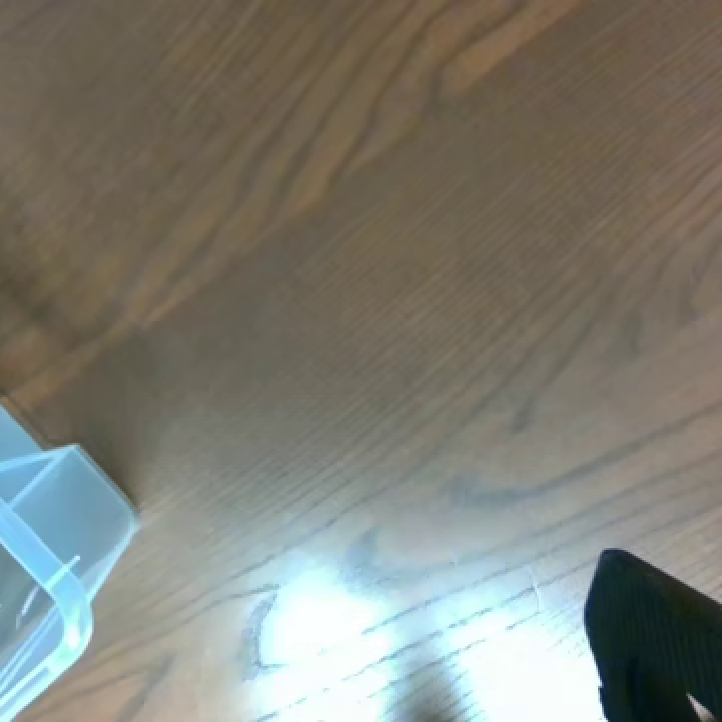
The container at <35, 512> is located 25.5 cm from the end effector's fingertips.
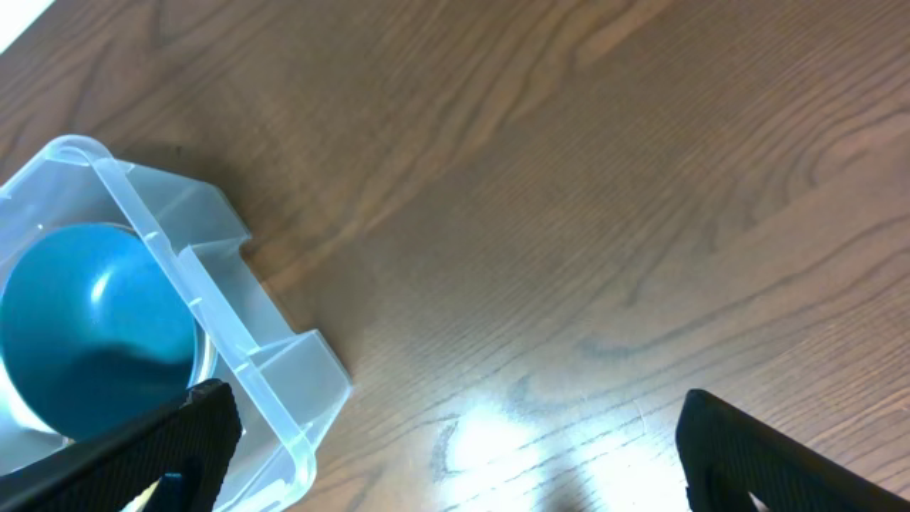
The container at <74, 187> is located 35.8 cm from the end effector's fingertips.
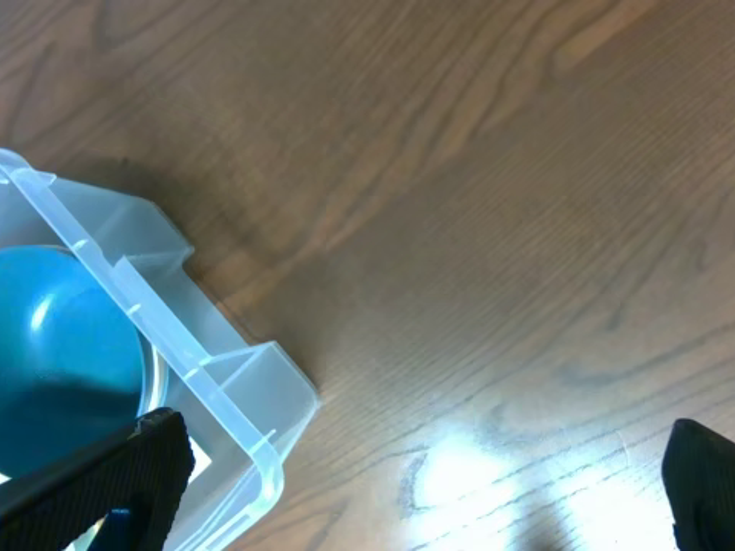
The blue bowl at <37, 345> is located 44.2 cm from the end effector's fingertips.
